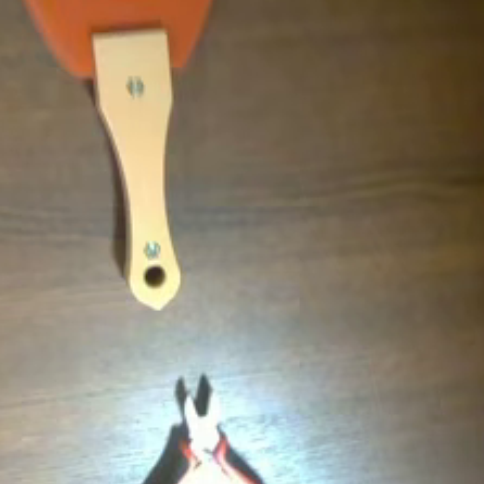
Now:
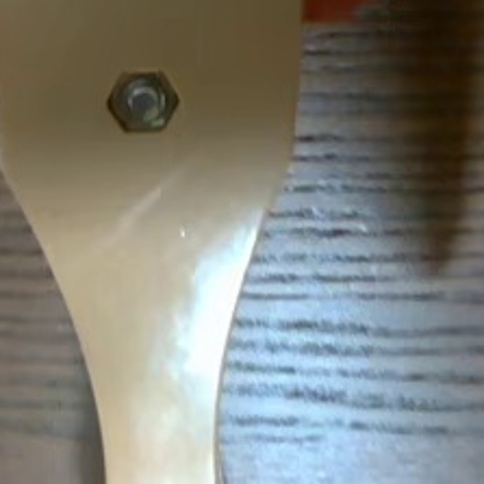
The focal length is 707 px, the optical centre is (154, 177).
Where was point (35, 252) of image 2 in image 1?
[99, 154]
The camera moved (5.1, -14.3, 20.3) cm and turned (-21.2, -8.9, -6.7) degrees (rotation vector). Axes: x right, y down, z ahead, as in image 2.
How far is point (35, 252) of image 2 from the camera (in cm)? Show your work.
Same point in image 1: (99, 154)
Lens distortion: small
With the camera's turn undone = (99, 154) rotated by (21.2, 8.9, 6.7) degrees = (230, -124)
Shift in y = -124 − 252 = -376 px
Pixels from centre = -124 − 177 = -301 px
Depth = (focal length × move down − pixels from centre × move ahead) / shift = (707 × (-14.3) − (-301) × 20.3) / (-376) = (-10110.1 − (-6110.3)) / (-376) = -3999.8 / (-376) = 10.6 cm
